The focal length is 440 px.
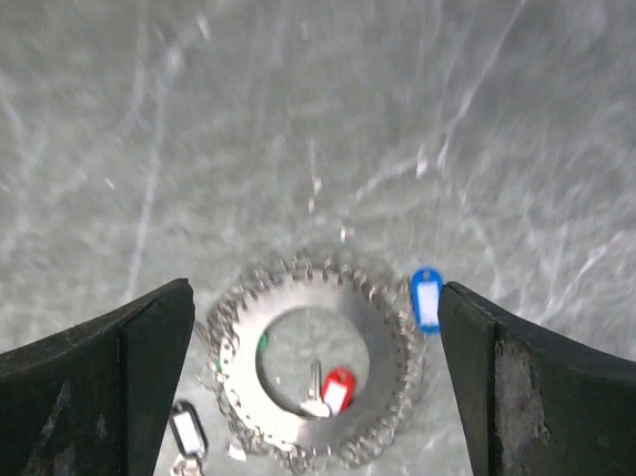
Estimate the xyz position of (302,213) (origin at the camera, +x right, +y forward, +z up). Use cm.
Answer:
(-1.2, 33.0, 1.8)

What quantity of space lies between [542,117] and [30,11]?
1.314 ft

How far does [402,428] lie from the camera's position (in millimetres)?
329

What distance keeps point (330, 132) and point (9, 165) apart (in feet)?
0.859

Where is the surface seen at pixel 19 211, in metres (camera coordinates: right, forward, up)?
(-0.242, 0.359, 0.022)

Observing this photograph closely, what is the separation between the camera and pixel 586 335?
30.9 cm

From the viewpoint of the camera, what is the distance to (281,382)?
33.9 cm

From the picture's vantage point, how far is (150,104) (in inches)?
13.37

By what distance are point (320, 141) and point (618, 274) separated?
0.777 feet

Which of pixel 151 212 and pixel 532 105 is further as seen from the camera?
pixel 151 212

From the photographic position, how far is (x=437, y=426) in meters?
0.326

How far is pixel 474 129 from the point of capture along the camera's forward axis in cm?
31.1

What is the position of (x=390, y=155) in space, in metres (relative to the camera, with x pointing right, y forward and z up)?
(0.053, 0.319, 0.060)

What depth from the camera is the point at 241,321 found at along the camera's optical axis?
340 mm

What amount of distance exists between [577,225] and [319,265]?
19.0cm

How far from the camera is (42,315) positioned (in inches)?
14.24

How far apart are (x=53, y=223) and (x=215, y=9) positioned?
21.2 cm

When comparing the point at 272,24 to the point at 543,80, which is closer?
the point at 543,80

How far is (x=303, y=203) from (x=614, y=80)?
0.238 metres

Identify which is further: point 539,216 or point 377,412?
point 377,412

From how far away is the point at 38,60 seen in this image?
0.349 meters
